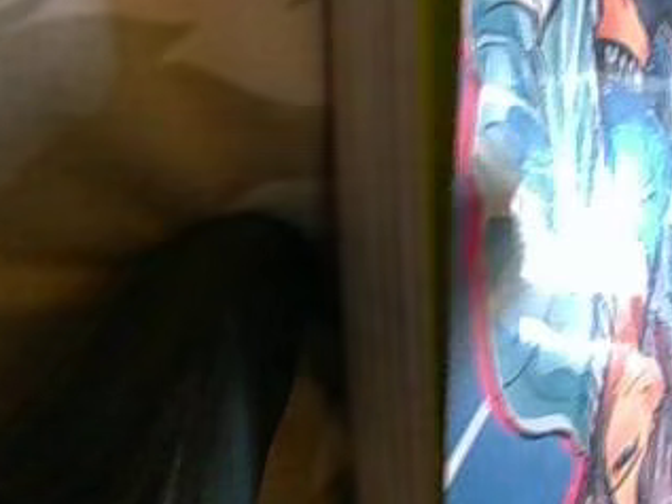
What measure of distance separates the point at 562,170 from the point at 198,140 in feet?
0.152

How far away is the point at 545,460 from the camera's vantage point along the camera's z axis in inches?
4.35

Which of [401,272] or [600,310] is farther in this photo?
[600,310]

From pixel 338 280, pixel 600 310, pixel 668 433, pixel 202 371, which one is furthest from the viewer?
pixel 668 433

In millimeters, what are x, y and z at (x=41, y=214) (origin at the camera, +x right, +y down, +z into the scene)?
(-26, -3, 78)

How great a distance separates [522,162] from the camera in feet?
0.315

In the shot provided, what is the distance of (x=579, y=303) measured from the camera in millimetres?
114

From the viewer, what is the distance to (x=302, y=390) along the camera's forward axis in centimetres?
9.6

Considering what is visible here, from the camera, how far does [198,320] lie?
7.6 cm

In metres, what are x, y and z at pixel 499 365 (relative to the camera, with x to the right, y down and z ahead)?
(0.019, 0.013, 0.098)

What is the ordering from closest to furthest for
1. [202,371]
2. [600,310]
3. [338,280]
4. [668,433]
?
1. [202,371]
2. [338,280]
3. [600,310]
4. [668,433]

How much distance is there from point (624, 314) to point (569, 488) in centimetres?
2.8

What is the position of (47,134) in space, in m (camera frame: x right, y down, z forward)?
(-0.025, -0.010, 0.076)

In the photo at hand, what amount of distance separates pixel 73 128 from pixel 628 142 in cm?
8.0

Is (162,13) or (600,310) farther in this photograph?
(600,310)

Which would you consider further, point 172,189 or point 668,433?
point 668,433

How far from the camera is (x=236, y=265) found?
83mm

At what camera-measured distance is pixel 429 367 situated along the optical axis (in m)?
0.091

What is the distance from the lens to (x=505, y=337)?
99mm

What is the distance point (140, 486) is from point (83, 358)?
14 mm

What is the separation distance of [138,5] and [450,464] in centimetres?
5.8

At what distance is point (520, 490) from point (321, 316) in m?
0.035

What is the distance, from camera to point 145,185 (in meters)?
0.083
